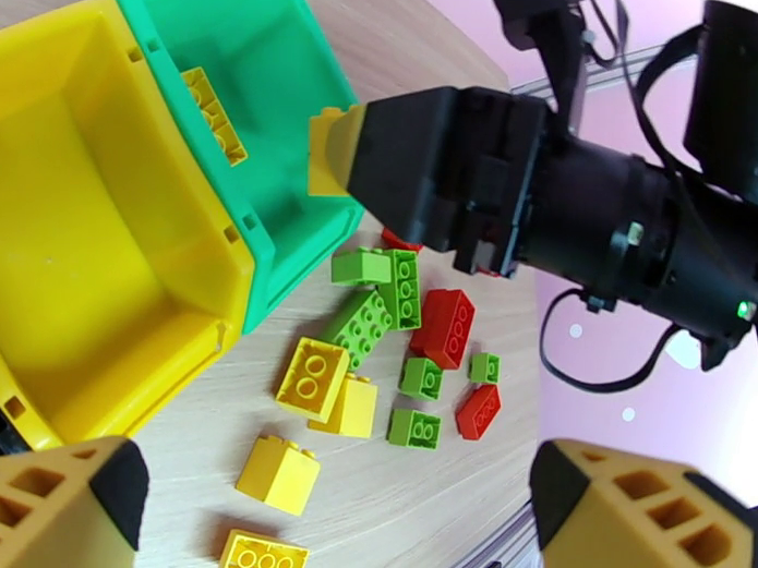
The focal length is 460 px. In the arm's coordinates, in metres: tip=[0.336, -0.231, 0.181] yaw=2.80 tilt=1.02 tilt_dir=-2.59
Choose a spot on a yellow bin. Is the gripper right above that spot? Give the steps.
Yellow bin: pixel (84, 258)
Where the gripper would land: (129, 406)
Offset right in the image ≈ -0.014 m
Offset up in the image ≈ 0.069 m
Image right, in the arm's axes = (cos(yaw), sin(yaw)) = (cos(2.80), sin(2.80)) = (-0.942, 0.335)
Image up, in the arm's axes = (-sin(yaw), cos(yaw)) = (-0.335, -0.942)
Move = offset right · image right + offset up · image up = -0.014 · (-0.942, 0.335) + 0.069 · (-0.335, -0.942) = (-0.010, -0.070) m
Goal = tip + move = (0.336, -0.231) + (-0.010, -0.070) = (0.326, -0.301) m
Distance to move = √((-0.010)² + (-0.070)²) = 0.071 m
Lined up (within 0.02 m)? 0.071 ≥ 0.02, so no
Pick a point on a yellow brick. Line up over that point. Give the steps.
Yellow brick: pixel (278, 476)
Where the gripper would land: (129, 406)
Offset right in the image ≈ 0.096 m
Offset up in the image ≈ -0.046 m
Image right, in the arm's axes = (cos(yaw), sin(yaw)) = (cos(2.80), sin(2.80)) = (-0.942, 0.335)
Image up, in the arm's axes = (-sin(yaw), cos(yaw)) = (-0.335, -0.942)
Move = offset right · image right + offset up · image up = 0.096 · (-0.942, 0.335) + (-0.046) · (-0.335, -0.942) = (-0.075, 0.075) m
Goal = tip + move = (0.336, -0.231) + (-0.075, 0.075) = (0.261, -0.156) m
Distance to move = √((-0.075)² + 0.075²) = 0.106 m
Already lined up (within 0.02 m)? 0.106 ≥ 0.02, so no
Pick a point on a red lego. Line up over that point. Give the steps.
Red lego: pixel (478, 412)
Where the gripper would land: (129, 406)
Offset right in the image ≈ 0.365 m
Offset up in the image ≈ -0.037 m
Image right, in the arm's axes = (cos(yaw), sin(yaw)) = (cos(2.80), sin(2.80)) = (-0.942, 0.335)
Image up, in the arm's axes = (-sin(yaw), cos(yaw)) = (-0.335, -0.942)
Move = offset right · image right + offset up · image up = 0.365 · (-0.942, 0.335) + (-0.037) · (-0.335, -0.942) = (-0.331, 0.157) m
Goal = tip + move = (0.336, -0.231) + (-0.331, 0.157) = (0.005, -0.074) m
Distance to move = √((-0.331)² + 0.157²) = 0.366 m
Already lined up (within 0.02 m)? 0.366 ≥ 0.02, so no
